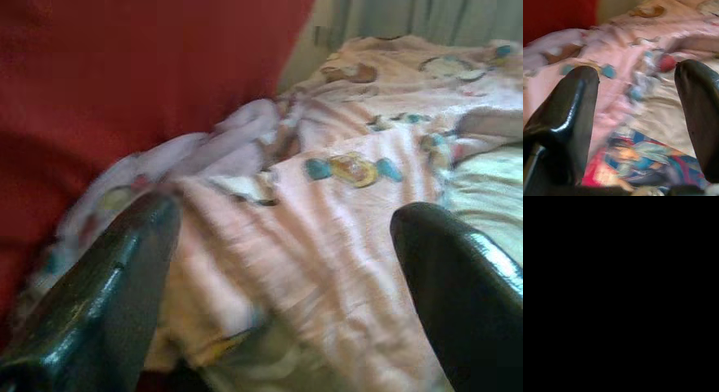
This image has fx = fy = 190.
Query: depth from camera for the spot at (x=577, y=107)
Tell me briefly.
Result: 6.5 cm from the camera.
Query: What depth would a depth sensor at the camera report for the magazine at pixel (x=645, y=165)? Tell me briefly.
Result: Its depth is about 34.1 cm.
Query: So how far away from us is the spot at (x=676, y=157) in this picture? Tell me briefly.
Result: It's roughly 34.6 cm from the lens.
